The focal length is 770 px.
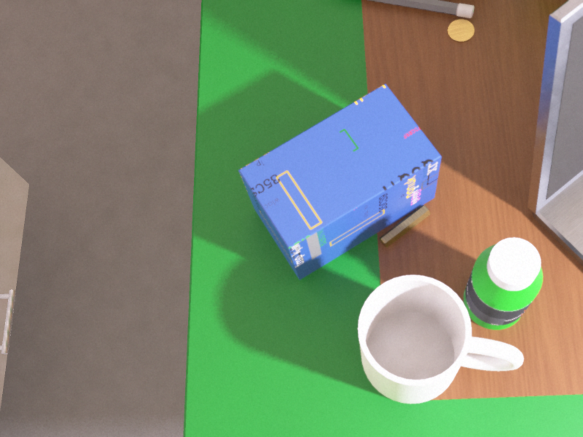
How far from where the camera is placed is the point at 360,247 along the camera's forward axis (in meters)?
0.583

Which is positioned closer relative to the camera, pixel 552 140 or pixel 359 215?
pixel 552 140

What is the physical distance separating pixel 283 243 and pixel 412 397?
5.19 inches

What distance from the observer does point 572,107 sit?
0.472m

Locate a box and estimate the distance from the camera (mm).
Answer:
(342, 180), 522 mm

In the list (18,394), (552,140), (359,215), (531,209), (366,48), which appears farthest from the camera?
(18,394)

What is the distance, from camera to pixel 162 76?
1.746 metres

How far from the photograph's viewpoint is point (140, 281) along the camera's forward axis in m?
1.579

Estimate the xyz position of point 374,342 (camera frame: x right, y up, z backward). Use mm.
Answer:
(59, -89, -552)

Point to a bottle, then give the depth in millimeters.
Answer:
(503,283), 471 millimeters

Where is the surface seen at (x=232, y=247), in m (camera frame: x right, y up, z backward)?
(-0.045, -0.022, -0.594)

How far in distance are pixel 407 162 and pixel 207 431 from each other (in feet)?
0.769

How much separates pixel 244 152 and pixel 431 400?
23.9 cm

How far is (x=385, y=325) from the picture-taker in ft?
1.824

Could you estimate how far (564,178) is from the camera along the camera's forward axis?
1.811ft

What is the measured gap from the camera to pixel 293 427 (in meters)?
0.542

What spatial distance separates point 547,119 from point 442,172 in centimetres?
14.0

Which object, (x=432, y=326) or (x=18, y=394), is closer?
(x=432, y=326)

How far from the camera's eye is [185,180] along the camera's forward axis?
1648mm

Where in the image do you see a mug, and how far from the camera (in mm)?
[423, 340], 549 mm
